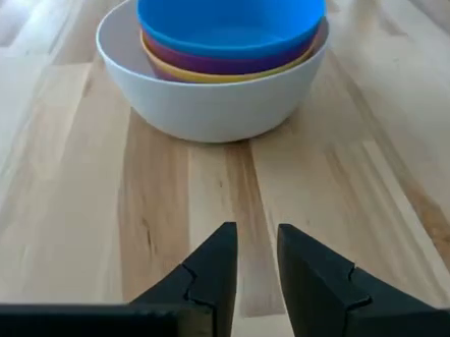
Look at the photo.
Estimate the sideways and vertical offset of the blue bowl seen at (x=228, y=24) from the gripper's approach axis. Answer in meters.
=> Left: 0.013 meters, up: 0.090 meters
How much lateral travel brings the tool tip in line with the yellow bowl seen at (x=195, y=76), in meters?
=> Left: 0.032 meters
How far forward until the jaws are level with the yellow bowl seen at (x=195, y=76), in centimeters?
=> 11.6 centimeters
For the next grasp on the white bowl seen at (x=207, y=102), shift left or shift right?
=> Left
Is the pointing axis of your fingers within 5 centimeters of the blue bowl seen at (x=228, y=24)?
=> No
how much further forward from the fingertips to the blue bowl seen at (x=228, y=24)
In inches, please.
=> 8.5 inches
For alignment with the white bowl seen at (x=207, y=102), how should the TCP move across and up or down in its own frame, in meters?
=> Left: 0.025 meters, up: 0.035 meters
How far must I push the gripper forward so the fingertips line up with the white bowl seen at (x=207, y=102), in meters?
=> 0.111 meters
